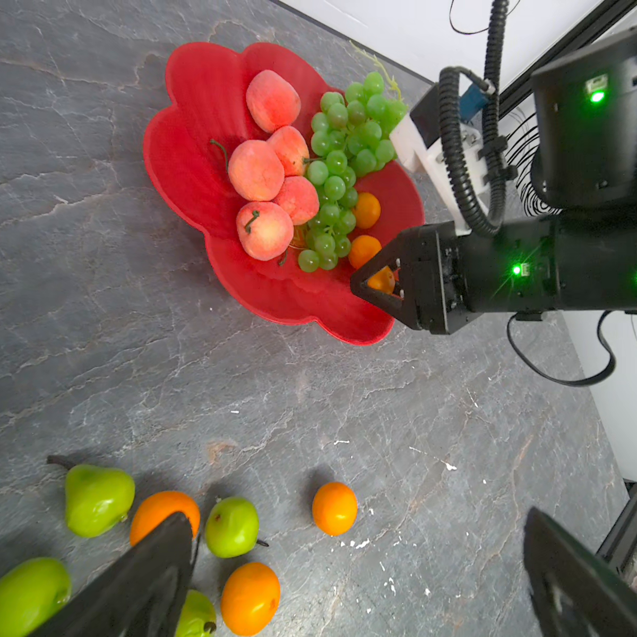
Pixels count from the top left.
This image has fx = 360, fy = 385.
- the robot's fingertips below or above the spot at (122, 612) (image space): Above
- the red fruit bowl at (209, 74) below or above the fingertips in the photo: Above
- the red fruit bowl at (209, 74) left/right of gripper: Left
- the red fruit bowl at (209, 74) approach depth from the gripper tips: 10.1 inches
